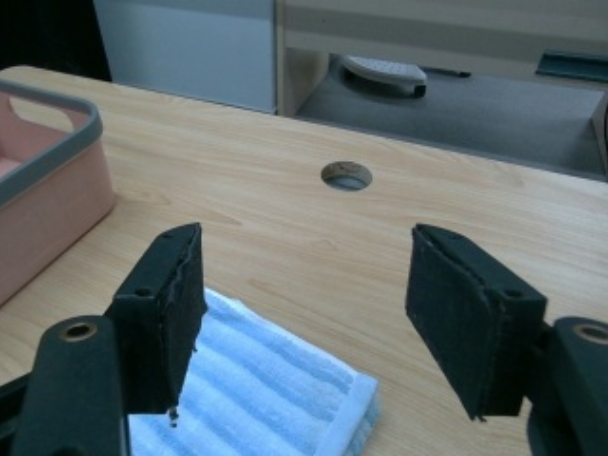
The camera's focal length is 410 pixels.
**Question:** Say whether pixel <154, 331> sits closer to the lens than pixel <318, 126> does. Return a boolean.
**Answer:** true

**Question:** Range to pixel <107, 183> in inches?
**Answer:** Roughly 13.1 inches.

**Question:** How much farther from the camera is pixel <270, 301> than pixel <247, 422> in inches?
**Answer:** 3.0 inches farther.

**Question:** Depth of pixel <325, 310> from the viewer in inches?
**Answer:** Roughly 11.3 inches.

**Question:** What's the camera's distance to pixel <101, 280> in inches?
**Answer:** That's 11.7 inches.

